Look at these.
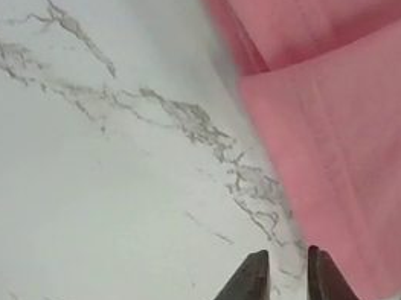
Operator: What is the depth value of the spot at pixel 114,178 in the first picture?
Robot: Approx. 21.1 centimetres.
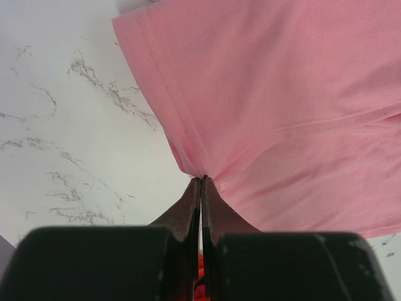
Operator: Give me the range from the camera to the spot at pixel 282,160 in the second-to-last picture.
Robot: Approx. 20.2 centimetres.
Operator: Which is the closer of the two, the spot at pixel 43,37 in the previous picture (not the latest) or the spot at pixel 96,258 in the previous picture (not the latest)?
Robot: The spot at pixel 43,37 in the previous picture (not the latest).
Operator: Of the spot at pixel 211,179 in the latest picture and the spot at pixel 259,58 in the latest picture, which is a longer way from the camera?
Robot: The spot at pixel 259,58 in the latest picture.
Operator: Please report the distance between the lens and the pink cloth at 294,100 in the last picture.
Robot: Approx. 20.2 centimetres.
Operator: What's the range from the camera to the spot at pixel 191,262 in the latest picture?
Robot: Approx. 5.0 centimetres.
